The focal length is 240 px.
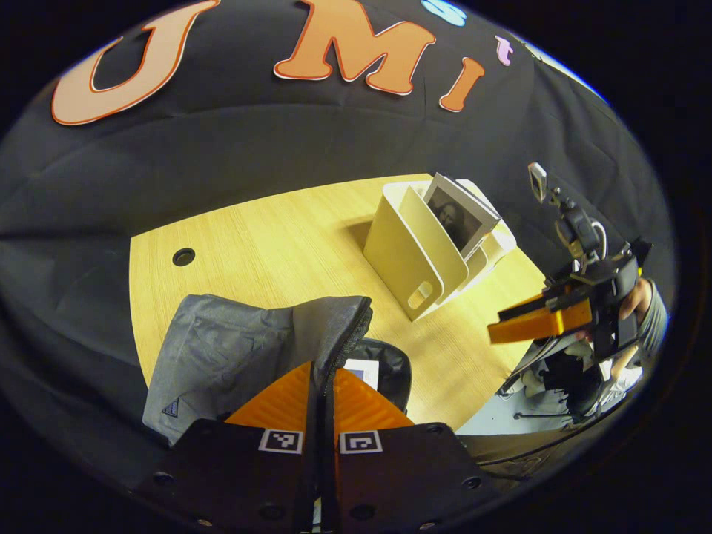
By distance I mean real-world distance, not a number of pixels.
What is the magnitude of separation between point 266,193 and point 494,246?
624 millimetres

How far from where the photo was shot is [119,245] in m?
0.40

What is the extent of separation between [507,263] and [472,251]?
1.373ft

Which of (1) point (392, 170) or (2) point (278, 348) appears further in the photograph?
(1) point (392, 170)

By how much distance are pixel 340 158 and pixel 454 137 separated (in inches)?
21.41

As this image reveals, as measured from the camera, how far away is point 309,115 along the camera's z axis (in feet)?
1.44

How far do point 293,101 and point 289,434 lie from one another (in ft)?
1.89

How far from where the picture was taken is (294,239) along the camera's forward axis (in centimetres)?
54.9

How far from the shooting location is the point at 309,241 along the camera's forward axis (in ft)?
1.83

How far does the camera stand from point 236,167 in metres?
0.47

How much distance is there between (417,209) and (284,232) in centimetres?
32.0

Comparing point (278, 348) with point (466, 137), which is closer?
point (278, 348)

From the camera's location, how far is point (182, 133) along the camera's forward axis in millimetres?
302

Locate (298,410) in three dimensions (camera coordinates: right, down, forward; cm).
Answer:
(-2.2, 7.0, 8.2)

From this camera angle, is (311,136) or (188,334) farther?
(311,136)

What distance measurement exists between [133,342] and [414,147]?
40.14 inches

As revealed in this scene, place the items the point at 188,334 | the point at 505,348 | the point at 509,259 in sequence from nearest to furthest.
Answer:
the point at 188,334 → the point at 505,348 → the point at 509,259

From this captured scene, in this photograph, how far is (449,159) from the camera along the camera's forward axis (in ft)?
3.03

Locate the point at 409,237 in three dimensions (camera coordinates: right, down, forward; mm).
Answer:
(98, -59, 418)

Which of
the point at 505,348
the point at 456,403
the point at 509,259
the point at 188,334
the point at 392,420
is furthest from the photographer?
the point at 509,259

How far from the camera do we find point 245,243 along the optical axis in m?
0.51

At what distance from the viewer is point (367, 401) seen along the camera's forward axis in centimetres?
9.4

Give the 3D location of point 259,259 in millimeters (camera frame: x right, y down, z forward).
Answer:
(-210, -20, 486)
